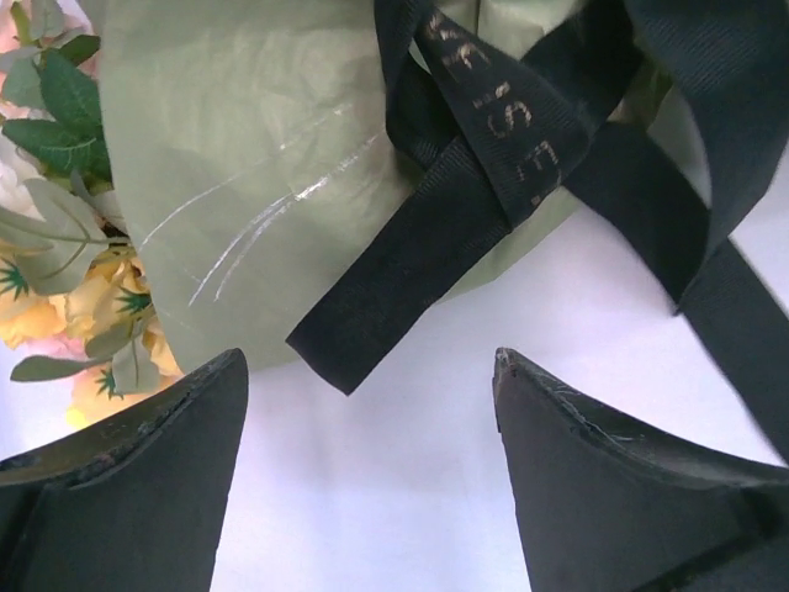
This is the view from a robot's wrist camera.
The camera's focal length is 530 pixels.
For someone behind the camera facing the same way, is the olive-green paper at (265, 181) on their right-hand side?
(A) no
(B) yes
(A)
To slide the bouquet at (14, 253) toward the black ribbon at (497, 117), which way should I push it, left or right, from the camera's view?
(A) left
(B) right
(B)
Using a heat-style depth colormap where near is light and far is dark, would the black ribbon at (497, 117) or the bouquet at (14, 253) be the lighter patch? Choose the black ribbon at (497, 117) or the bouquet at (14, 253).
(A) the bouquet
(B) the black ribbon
(B)
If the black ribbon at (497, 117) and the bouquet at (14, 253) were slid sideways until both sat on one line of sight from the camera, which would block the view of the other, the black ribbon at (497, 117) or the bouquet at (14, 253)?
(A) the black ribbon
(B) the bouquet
(A)
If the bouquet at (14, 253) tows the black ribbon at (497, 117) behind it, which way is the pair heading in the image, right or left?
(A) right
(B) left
(B)
